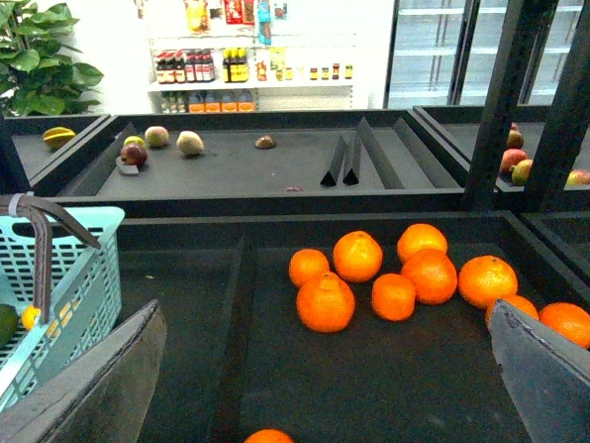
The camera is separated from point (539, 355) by 3.2 inches.
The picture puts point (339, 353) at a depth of 24.2 inches.
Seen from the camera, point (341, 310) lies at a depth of 24.6 inches.
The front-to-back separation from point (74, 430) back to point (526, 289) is 26.2 inches.
